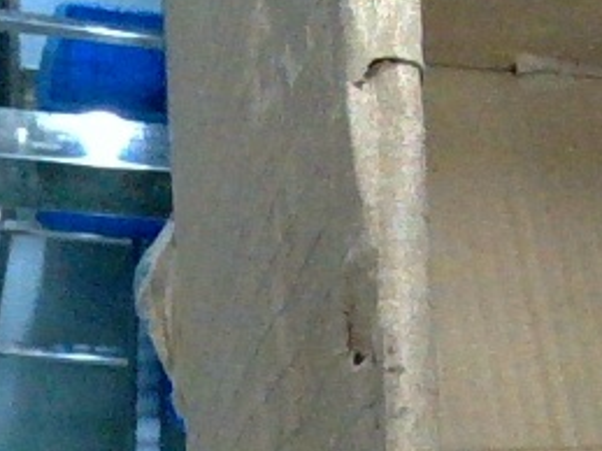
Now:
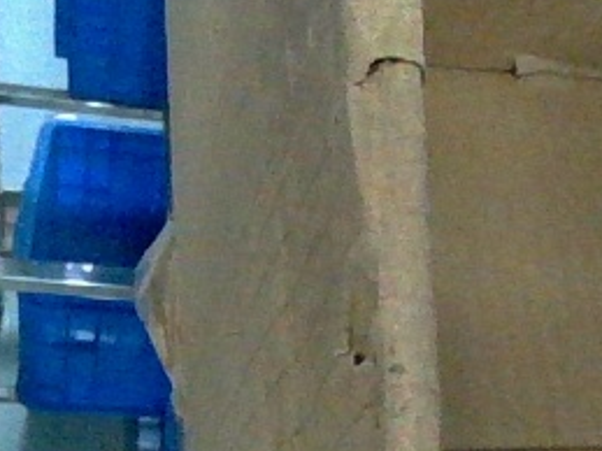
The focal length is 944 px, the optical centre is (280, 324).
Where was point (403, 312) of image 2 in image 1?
moved
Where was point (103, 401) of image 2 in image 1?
[113, 222]
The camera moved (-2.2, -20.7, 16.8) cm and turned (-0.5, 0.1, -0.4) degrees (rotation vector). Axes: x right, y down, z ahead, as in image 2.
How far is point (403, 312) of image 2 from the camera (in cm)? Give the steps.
Match in image 1: it moved, so can't triangulate
Estimated depth ≈ 7.4 cm
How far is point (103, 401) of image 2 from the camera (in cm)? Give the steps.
Match in image 1: (113, 222)
Lens distortion: small
With the camera's turn undone = (113, 222) rotated by (0.5, -0.1, 0.4) degrees = (112, 212)
Disparity in y = 212 − 401 = -189 px
Pixels from centre = 212 − 324 = -112 px
Depth = (focal length × move down − pixels from centre × move ahead) ÷ disparity = (944 × (-20.7) − (-112) × 16.8) ÷ (-189) = (-19540.8 − (-1881.6)) ÷ (-189) = -17659.2 ÷ (-189) = 93.4 cm
